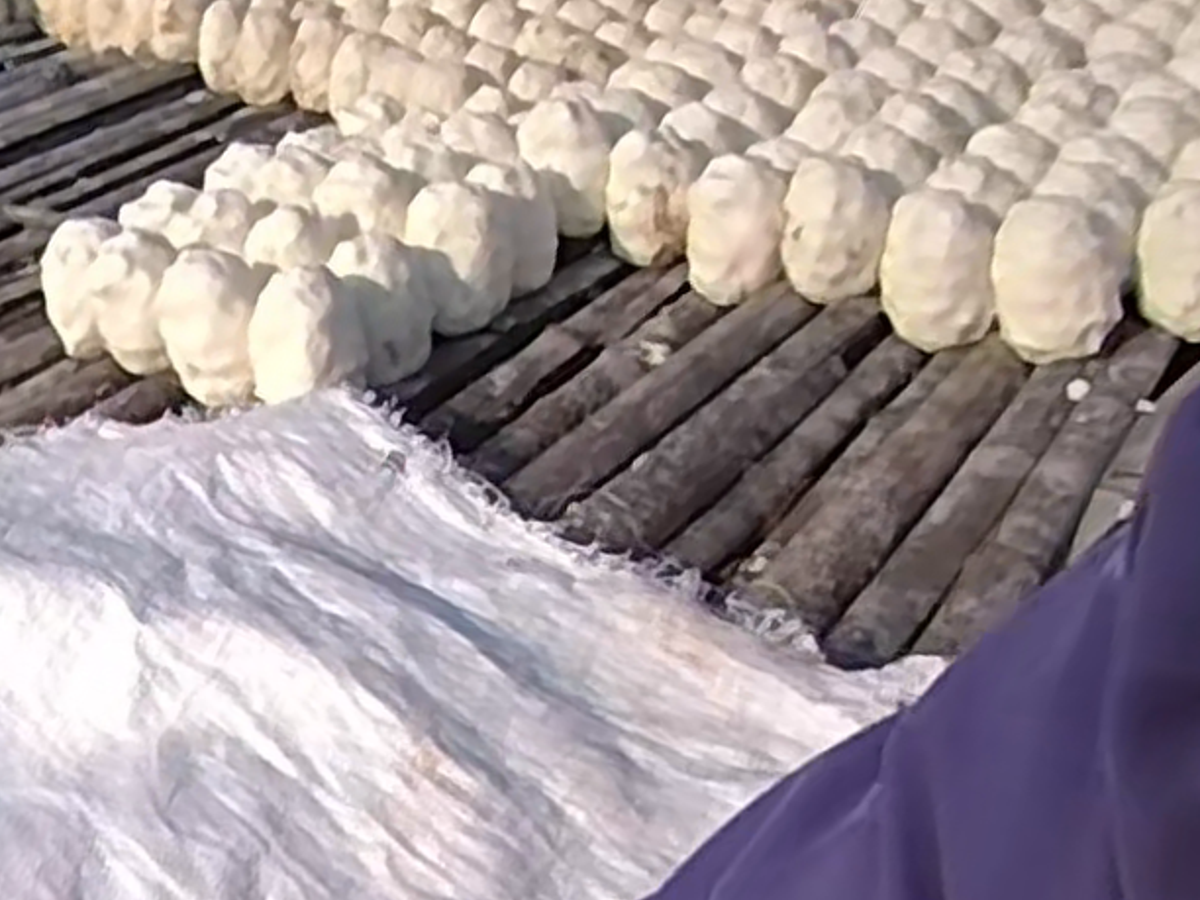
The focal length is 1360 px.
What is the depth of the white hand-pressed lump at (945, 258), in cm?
102.8
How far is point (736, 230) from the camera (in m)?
1.054
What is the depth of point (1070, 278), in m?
0.952
